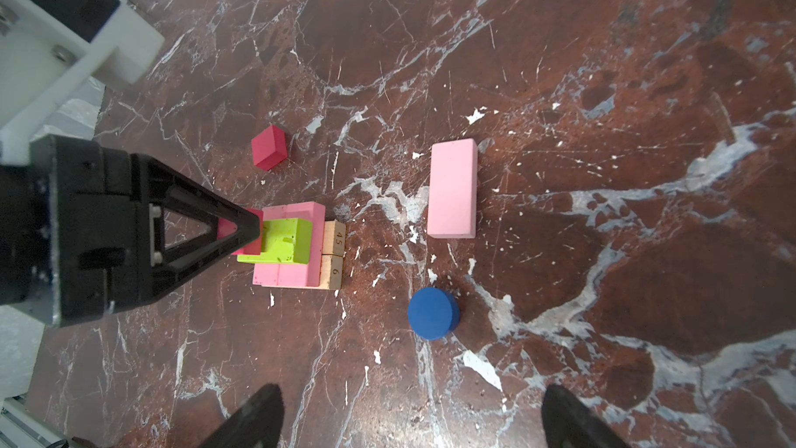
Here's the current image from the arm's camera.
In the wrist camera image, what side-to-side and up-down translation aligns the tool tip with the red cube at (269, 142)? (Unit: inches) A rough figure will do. 5 inches to the left; 1 inch up.
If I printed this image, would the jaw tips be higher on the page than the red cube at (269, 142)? No.
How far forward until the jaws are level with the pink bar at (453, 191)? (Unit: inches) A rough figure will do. 5 inches.
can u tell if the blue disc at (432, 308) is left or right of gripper Right.
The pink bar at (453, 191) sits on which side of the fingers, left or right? Right.
